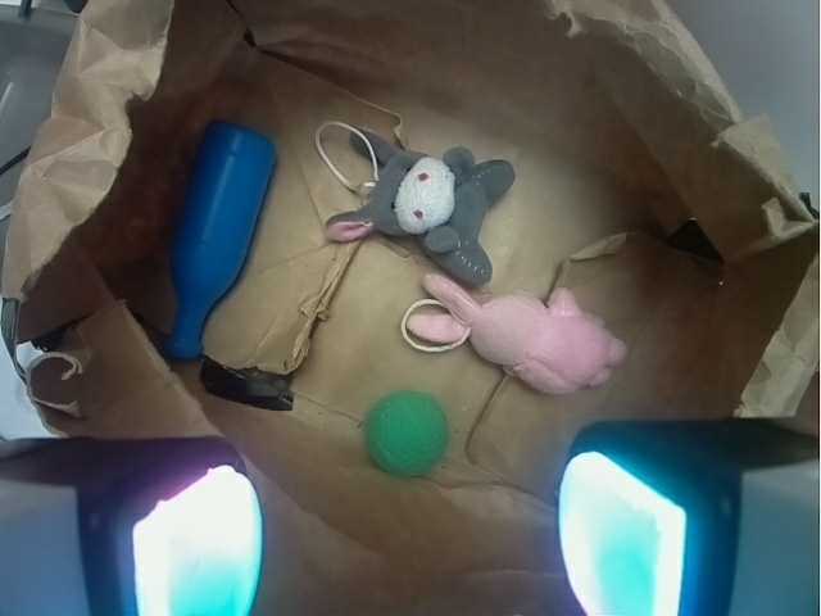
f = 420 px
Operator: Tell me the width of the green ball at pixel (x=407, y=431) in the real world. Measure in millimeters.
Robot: I'd put it at 40 mm.
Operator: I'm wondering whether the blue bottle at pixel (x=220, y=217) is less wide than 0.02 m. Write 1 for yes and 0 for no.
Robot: 0
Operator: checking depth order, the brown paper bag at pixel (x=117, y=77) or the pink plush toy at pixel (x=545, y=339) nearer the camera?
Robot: The brown paper bag is the nearer one.
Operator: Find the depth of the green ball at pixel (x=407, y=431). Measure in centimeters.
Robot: I'd estimate 19.6 cm.
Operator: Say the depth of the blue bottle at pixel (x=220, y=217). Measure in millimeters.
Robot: That's 195 mm.
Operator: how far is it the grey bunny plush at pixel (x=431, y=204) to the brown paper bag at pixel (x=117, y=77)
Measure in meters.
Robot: I get 0.114 m.
